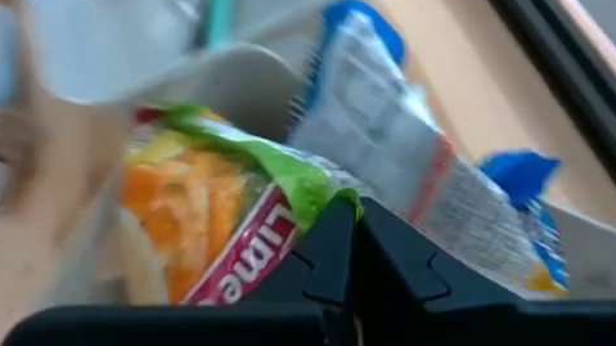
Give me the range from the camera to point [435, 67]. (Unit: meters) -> 0.220 meters.
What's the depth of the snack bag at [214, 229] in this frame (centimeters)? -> 10.8 centimeters.
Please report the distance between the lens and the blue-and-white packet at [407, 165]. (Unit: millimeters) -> 106 millimeters.
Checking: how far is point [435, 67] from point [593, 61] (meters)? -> 0.074 meters.
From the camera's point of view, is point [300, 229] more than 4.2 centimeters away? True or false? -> True.
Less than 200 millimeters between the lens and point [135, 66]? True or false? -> False.
